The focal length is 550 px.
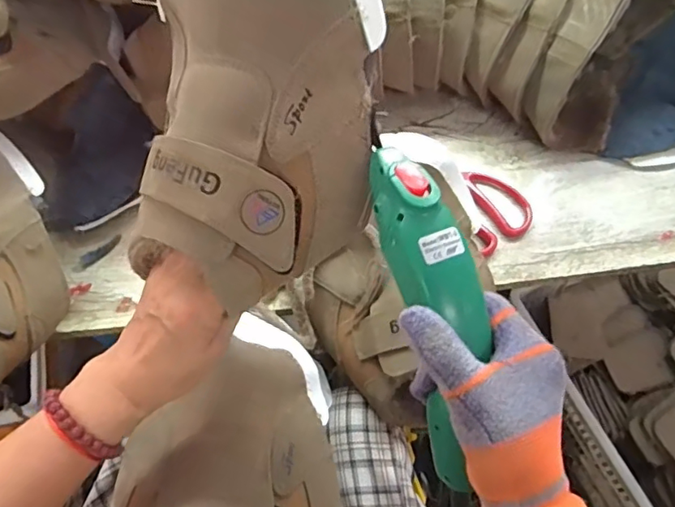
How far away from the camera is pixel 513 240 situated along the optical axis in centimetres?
60.9

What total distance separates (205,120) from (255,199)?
2.25 inches

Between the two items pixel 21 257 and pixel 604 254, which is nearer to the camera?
pixel 21 257

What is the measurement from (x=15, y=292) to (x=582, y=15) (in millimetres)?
616

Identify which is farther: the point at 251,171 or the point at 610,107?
the point at 610,107

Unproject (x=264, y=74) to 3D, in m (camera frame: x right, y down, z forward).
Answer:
(-0.042, -0.102, 0.324)

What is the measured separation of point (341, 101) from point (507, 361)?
17.2cm

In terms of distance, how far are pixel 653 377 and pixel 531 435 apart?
826 millimetres

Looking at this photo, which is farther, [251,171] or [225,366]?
[225,366]

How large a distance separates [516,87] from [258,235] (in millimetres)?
428

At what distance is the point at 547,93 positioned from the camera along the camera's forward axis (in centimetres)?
61.7

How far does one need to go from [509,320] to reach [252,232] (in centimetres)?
15.6

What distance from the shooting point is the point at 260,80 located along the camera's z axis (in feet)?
1.056

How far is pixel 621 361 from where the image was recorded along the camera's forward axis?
95.9 cm

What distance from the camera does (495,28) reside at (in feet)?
2.015

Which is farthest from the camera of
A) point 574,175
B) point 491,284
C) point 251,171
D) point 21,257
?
point 574,175

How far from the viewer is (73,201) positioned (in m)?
0.597

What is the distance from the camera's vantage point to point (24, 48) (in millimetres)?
513

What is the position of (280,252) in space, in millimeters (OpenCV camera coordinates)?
(-34, 0, 325)

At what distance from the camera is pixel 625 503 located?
84.5 cm

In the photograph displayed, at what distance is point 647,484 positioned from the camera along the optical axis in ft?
3.001

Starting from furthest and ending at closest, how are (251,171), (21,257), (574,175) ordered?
(574,175) > (21,257) > (251,171)

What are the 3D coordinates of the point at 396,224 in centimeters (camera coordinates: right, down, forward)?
(3.3, -1.5, 30.7)
